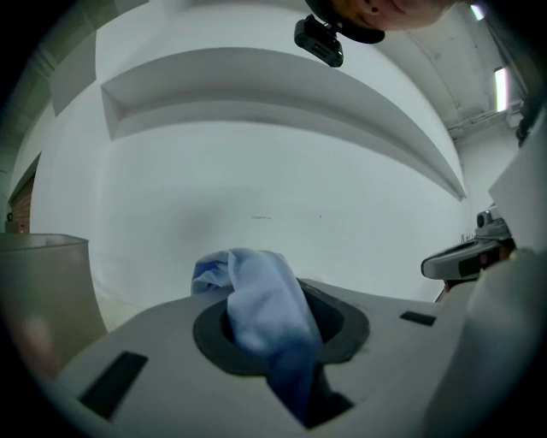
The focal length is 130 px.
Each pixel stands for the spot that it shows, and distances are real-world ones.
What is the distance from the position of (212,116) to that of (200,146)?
4.40 inches

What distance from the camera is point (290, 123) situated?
0.364 metres

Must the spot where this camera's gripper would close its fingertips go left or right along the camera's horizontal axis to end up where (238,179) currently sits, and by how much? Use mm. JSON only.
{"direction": "left", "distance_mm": 106}

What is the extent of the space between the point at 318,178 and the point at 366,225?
0.246 metres

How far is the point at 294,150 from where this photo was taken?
1.185ft

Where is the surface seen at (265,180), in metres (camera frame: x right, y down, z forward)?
(-0.028, -0.096, 0.337)

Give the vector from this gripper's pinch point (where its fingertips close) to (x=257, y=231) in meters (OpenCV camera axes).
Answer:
(-0.054, -0.016, 0.215)

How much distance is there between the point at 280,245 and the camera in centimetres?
33.6

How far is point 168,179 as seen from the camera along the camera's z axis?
28.1 cm

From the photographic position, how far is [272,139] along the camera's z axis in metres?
0.348

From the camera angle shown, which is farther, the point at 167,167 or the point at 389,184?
the point at 389,184

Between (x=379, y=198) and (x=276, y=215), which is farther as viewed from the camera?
(x=379, y=198)

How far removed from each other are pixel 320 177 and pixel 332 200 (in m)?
0.080

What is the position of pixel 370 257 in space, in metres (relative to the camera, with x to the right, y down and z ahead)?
(0.351, 0.153, 0.404)

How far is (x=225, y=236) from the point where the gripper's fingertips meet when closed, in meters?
0.238

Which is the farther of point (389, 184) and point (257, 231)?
point (389, 184)

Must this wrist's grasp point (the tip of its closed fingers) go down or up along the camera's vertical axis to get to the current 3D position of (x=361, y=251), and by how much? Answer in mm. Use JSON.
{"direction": "down", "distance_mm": 70}

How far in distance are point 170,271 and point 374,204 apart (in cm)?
69.9

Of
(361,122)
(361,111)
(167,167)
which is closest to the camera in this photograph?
(167,167)

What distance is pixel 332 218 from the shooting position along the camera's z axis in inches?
14.77

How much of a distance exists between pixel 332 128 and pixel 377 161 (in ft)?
0.822

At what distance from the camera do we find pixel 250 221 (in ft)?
1.061

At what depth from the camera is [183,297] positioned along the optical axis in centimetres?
27.0

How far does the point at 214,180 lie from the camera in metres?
0.308

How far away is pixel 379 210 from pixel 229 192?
21.36 inches

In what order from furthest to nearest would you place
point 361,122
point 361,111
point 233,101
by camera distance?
point 361,122
point 361,111
point 233,101

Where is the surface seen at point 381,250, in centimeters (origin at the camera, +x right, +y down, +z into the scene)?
(42.2, 13.4, 42.1)
